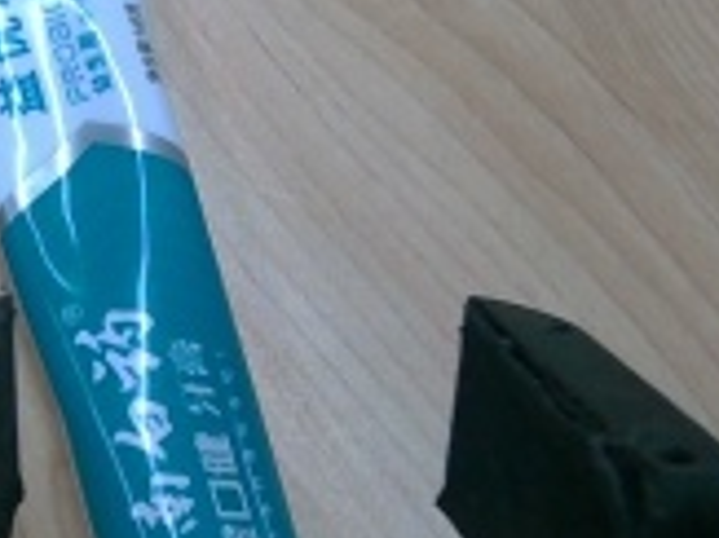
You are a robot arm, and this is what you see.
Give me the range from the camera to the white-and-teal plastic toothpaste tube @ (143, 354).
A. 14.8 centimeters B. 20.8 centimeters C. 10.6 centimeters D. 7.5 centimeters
A
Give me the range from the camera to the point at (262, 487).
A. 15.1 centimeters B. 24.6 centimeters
A
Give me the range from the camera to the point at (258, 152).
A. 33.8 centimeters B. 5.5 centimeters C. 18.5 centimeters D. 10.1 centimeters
C
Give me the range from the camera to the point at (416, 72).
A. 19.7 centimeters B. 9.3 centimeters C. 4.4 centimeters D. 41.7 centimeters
A
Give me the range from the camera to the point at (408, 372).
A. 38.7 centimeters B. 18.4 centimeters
B
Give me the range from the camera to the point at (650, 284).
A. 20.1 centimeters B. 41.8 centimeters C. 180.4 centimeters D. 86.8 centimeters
A
